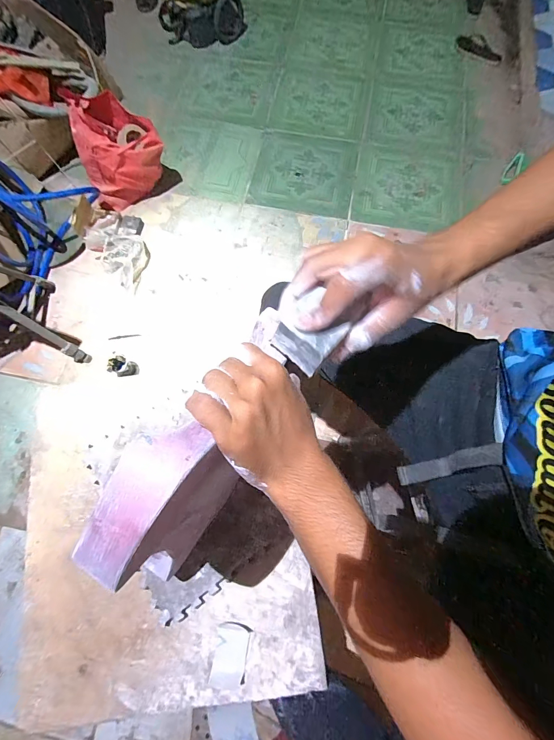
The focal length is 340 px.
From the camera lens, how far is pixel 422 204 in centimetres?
125.7

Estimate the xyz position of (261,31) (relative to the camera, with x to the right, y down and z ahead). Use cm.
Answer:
(-6.6, -149.0, 150.0)

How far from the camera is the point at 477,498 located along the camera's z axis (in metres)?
0.40

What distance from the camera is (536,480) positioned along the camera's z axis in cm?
32.7

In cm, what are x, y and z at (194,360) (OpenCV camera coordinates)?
(-26.4, -3.0, 109.8)

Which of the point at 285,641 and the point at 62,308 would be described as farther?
the point at 62,308

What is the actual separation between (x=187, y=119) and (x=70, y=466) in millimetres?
1411

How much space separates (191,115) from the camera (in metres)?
1.38

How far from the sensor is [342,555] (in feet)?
0.78

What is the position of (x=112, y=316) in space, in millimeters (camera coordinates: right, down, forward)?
(-539, -176, 1118)

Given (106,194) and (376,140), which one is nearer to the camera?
(106,194)

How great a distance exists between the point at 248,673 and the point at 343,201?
4.385 ft

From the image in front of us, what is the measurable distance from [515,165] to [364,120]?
23.46 inches

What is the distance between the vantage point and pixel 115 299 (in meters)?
1.14

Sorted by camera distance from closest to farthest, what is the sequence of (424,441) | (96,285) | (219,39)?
(424,441) < (96,285) < (219,39)

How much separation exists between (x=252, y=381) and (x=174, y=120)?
1.55 m

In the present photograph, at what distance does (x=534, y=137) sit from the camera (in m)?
1.25

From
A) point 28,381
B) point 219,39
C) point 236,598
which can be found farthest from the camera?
point 219,39

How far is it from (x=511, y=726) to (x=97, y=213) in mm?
1431

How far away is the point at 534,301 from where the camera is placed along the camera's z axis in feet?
3.65

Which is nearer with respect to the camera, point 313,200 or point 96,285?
point 96,285

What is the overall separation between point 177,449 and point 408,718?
0.22 metres

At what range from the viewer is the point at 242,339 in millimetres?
1149
